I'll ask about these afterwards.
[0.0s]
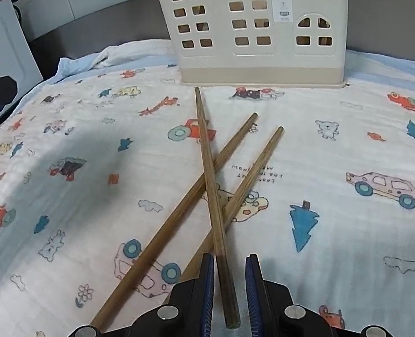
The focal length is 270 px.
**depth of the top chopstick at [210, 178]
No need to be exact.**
7 inches

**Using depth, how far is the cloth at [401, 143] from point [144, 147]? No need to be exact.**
9 inches

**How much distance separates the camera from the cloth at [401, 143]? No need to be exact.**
7 inches

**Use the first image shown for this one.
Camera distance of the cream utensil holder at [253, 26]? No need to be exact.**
9 inches

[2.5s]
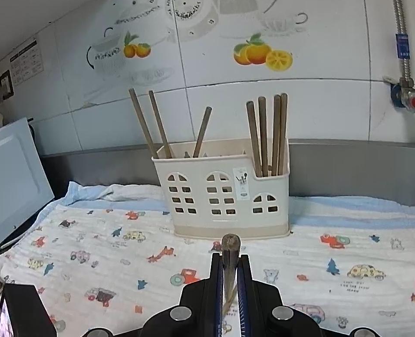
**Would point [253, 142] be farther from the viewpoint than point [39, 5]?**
no

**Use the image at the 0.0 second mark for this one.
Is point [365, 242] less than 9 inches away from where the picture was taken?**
yes

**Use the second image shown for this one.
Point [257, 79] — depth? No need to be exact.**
17 inches

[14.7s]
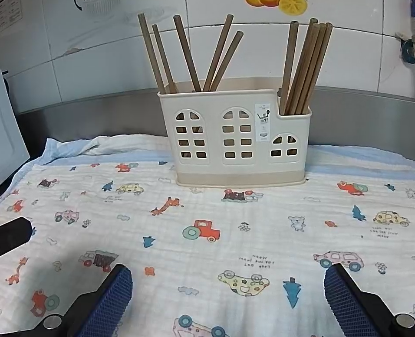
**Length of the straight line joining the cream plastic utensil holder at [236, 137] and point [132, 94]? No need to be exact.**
10 inches

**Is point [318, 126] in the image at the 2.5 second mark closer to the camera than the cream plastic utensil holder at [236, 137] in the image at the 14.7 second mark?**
no

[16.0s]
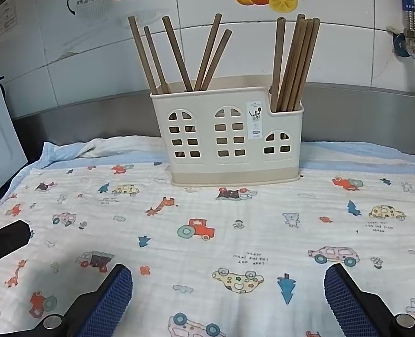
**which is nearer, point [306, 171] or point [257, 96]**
point [257, 96]

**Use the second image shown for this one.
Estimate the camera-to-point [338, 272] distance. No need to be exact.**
12 inches

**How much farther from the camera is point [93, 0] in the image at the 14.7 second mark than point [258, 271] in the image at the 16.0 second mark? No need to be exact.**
6 inches

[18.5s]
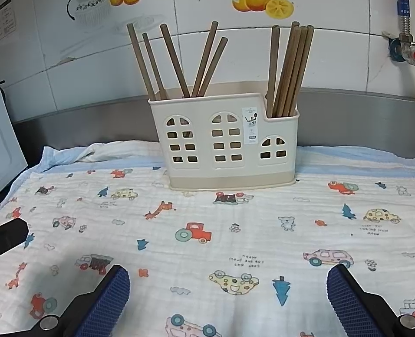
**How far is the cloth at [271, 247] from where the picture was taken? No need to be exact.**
11 inches

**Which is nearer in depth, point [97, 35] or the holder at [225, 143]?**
the holder at [225, 143]

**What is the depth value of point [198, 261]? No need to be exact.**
11 inches

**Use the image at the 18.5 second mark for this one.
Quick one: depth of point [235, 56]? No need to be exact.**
17 inches

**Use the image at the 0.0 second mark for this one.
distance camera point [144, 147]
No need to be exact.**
9 inches

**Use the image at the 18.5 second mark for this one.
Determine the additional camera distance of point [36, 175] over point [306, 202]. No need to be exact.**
8 inches

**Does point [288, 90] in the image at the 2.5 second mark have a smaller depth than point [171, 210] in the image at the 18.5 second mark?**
no

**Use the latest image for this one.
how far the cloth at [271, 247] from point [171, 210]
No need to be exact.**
6 inches

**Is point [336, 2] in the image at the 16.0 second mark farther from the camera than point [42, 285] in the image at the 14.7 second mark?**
yes

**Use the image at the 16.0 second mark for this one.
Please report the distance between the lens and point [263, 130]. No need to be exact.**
13 inches

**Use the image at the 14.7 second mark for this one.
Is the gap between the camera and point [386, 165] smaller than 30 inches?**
yes

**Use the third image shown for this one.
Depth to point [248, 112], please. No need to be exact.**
13 inches

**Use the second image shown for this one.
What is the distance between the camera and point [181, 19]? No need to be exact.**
17 inches

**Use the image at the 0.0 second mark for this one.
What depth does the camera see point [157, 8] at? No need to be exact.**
15 inches

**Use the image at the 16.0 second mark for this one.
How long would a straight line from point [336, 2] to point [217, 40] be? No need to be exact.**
8 inches

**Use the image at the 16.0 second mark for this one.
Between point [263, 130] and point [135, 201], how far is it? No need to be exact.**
8 inches

